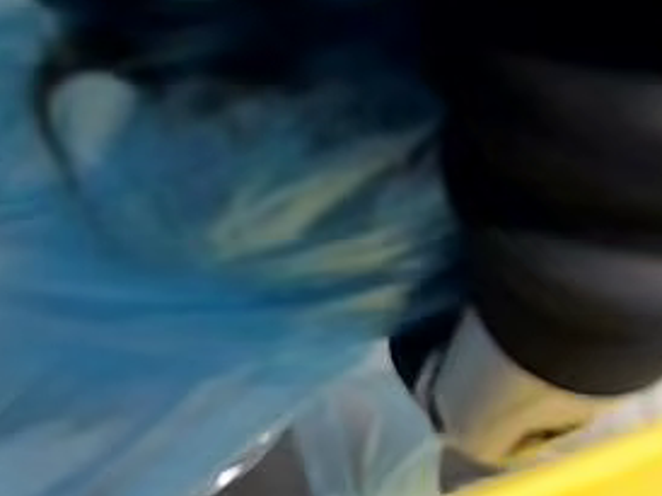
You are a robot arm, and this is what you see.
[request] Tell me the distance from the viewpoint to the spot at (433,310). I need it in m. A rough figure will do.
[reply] 0.10 metres.
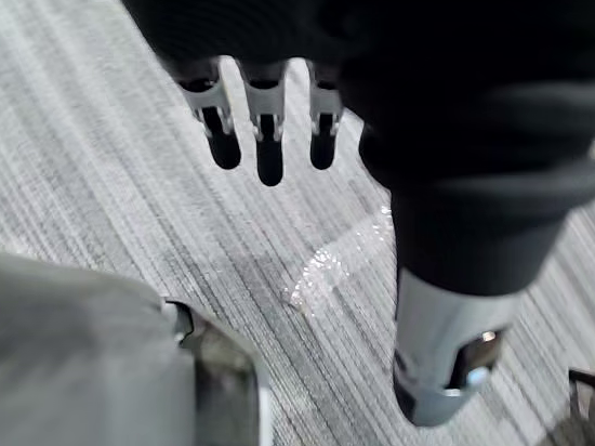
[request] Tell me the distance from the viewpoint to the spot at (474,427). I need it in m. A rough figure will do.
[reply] 0.45 metres.
